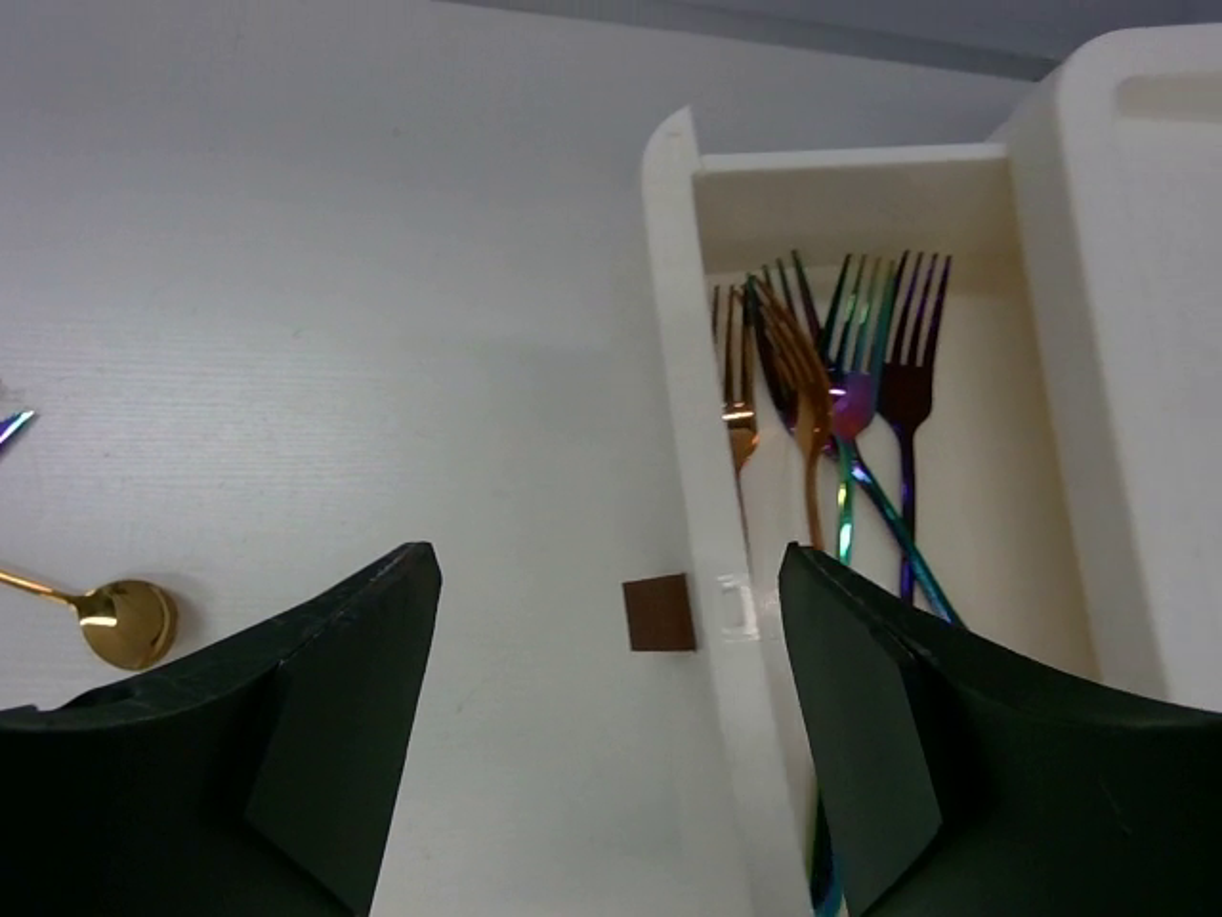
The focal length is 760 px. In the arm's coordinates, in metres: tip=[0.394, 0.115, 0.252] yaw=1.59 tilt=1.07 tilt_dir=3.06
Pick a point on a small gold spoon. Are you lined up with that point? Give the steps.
Small gold spoon: at (128, 616)
Going straight down, the gripper lands at: (525, 595)
Error right in the image ≈ -0.182 m
Error up in the image ≈ -0.013 m
Image right, in the arm's axes = (cos(yaw), sin(yaw)) = (cos(1.59), sin(1.59)) = (-0.019, 1.000)
Image up, in the arm's axes = (-sin(yaw), cos(yaw)) = (-1.000, -0.019)
Move = error right × image right + error up × image up = -0.182 × (-0.019, 1.000) + (-0.013) × (-1.000, -0.019) = (0.016, -0.182) m
Goal = tip + move = (0.394, 0.115) + (0.016, -0.182) = (0.410, -0.067) m
Length of the move = √(0.016² + (-0.182)²) = 0.183 m
Lined up (within 0.02 m)? 0.183 ≥ 0.02, so no
